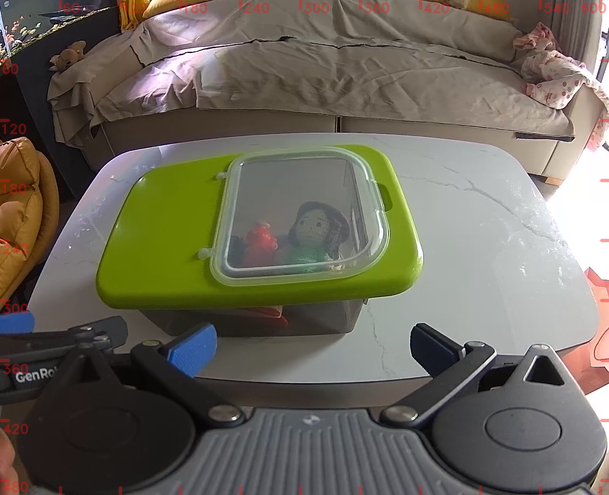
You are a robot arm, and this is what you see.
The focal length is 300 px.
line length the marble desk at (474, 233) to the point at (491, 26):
1.510 metres.
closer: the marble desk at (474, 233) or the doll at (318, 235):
The doll.
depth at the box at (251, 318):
0.353 metres.
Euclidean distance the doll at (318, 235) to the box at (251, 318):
0.132 metres.
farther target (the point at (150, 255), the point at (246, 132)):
The point at (246, 132).
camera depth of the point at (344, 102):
1.015 metres.
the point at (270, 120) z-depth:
1.081 metres.
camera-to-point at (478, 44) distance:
1.164 metres.
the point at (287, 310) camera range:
0.335 metres.
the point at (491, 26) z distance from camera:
1.071 metres.
